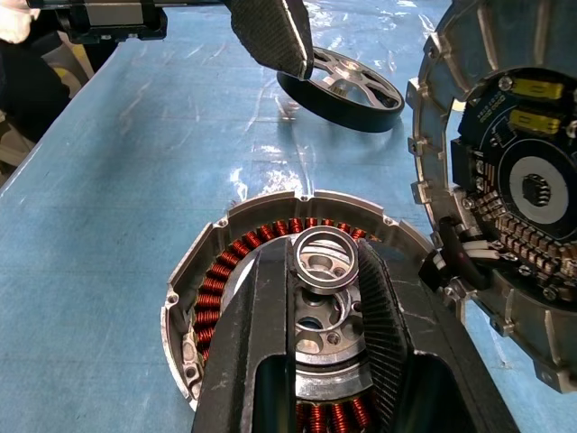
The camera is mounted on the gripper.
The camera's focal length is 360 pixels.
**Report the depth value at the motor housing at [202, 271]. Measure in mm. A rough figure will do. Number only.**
123

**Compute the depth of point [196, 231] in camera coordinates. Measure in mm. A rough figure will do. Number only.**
165

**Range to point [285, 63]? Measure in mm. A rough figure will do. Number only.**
103

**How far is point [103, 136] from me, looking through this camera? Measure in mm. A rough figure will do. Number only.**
210

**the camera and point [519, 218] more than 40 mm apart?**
Yep

